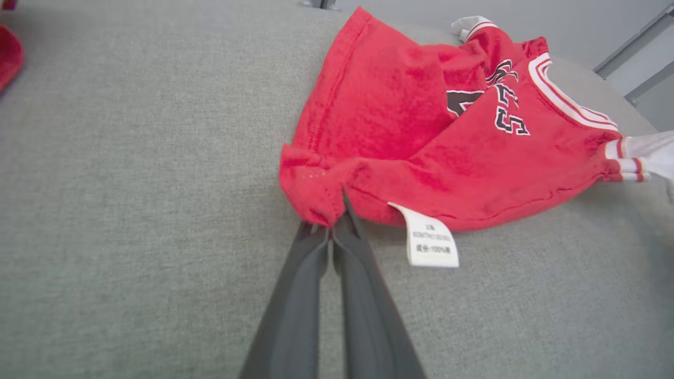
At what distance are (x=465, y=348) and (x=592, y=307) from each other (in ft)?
0.409

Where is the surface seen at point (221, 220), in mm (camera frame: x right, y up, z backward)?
(-67, -22, -150)

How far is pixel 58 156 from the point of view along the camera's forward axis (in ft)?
0.477

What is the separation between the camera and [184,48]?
0.719 feet

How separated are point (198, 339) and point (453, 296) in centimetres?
14.5

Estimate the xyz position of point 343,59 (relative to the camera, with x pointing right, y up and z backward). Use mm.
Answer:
(6, 108, -228)

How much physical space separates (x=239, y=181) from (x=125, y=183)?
63 mm

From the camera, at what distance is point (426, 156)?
20.1 centimetres

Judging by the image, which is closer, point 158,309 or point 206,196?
point 158,309

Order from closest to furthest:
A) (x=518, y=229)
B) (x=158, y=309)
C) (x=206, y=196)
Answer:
(x=158, y=309) → (x=206, y=196) → (x=518, y=229)

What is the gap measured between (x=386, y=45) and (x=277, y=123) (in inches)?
5.15

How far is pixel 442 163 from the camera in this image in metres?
0.204

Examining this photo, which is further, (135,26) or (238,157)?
(135,26)

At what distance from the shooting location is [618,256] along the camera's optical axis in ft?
0.725

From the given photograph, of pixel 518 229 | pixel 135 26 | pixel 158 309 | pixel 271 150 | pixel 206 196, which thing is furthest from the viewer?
pixel 135 26

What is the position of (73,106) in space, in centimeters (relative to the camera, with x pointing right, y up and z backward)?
(-17.5, 5.1, -16.5)

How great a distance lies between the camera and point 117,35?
0.692 ft

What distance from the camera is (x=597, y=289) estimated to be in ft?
0.647

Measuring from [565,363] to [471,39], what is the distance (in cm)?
34.9

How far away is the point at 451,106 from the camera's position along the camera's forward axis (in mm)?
241

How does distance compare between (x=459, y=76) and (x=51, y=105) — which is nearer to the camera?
(x=51, y=105)

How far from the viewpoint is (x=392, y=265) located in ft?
0.527

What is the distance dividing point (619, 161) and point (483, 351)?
9.55 inches
